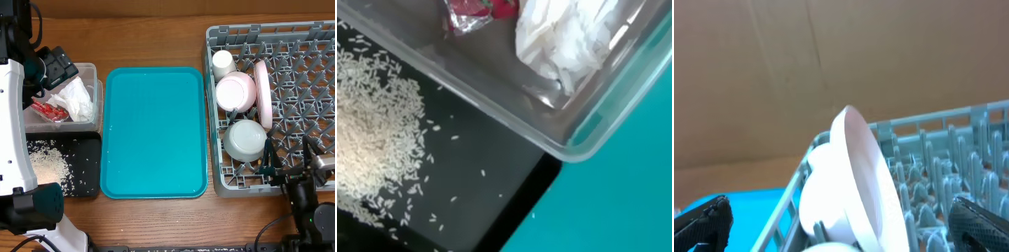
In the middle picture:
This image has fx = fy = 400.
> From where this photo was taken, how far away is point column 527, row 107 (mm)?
356 mm
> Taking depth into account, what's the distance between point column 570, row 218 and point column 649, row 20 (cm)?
20.0 cm
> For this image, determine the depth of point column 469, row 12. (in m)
0.311 m
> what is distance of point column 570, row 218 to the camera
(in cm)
38.9 cm
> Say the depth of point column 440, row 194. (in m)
0.389 m
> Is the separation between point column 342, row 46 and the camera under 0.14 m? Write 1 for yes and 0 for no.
0
